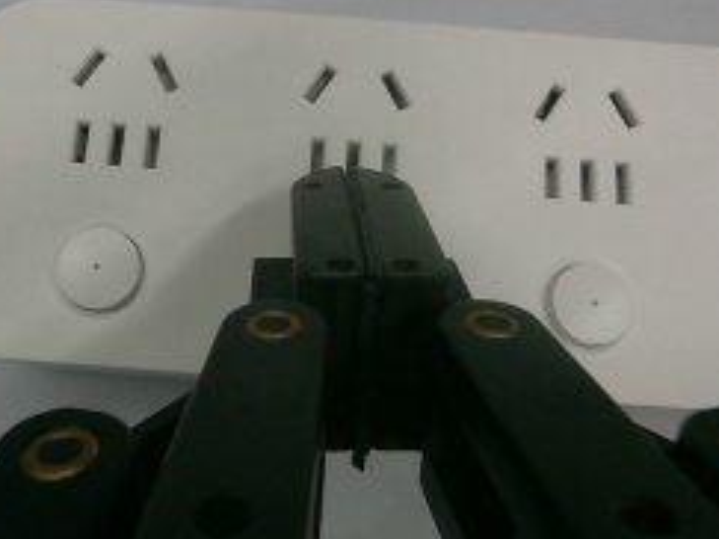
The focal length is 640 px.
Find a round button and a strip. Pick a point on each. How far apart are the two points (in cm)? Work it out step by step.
Round button: pixel (102, 265), depth ≈ 10.9 cm
Strip: pixel (590, 90), depth ≈ 11.8 cm
Offset in the image plane ≈ 9.3 cm
Depth offset = 11.8 − 10.9 = 0.9 cm
Total distance = √(offset in the image plane² + depth offset²) = √(9.3² + 0.9²) = 9.3 cm
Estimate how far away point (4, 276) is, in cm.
11.0
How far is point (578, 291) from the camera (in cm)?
11.0
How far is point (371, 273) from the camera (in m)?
0.080
